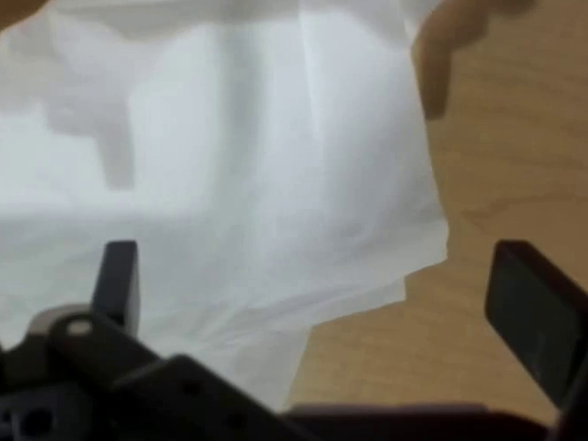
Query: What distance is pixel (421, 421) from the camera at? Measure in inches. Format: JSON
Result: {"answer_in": 3.9}
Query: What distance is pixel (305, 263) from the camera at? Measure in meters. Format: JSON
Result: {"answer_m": 0.212}
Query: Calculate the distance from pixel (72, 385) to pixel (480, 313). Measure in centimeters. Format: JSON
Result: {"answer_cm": 16.8}
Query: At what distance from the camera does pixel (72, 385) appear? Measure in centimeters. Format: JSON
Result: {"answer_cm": 10.6}
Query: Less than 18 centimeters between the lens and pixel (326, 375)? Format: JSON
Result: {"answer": false}
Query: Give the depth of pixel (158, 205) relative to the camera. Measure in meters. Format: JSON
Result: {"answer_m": 0.191}
